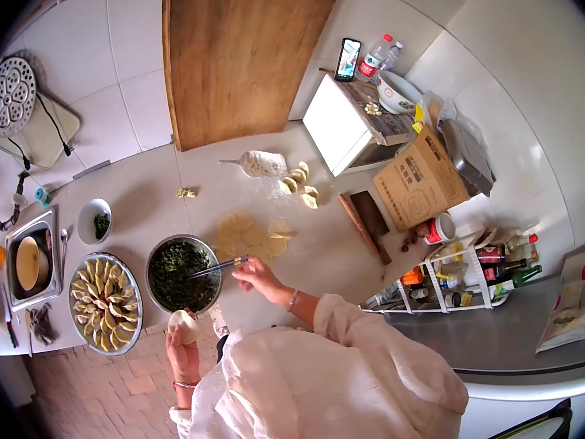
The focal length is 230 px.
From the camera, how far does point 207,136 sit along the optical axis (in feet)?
2.40

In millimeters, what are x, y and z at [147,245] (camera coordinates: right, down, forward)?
(-449, 79, 585)

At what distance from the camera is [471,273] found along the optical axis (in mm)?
764

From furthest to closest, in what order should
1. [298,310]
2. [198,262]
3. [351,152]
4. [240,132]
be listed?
1. [240,132]
2. [351,152]
3. [198,262]
4. [298,310]

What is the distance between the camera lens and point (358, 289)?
28.12 inches

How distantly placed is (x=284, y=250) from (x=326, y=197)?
0.844ft

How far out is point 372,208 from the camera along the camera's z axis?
2.862 ft

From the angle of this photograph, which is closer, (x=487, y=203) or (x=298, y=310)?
(x=298, y=310)

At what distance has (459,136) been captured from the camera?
52.6cm

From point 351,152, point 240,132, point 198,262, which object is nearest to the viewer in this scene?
point 198,262

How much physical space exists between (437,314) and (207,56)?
4.344 ft

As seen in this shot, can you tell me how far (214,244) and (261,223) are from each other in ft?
0.54

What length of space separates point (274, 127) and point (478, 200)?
2.939 feet

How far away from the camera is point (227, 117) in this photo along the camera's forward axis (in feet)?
2.26

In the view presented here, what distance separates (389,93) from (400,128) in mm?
134

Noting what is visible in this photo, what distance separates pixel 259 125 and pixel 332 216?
43.1cm

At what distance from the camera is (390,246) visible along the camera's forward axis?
825 mm

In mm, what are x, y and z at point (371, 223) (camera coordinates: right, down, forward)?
(307, 15, 843)

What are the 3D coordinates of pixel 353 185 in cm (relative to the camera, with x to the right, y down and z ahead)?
(24.7, -13.7, 88.1)

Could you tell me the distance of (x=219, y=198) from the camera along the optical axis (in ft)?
2.27

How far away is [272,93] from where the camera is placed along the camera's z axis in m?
0.65

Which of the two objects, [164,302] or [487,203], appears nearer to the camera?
[164,302]
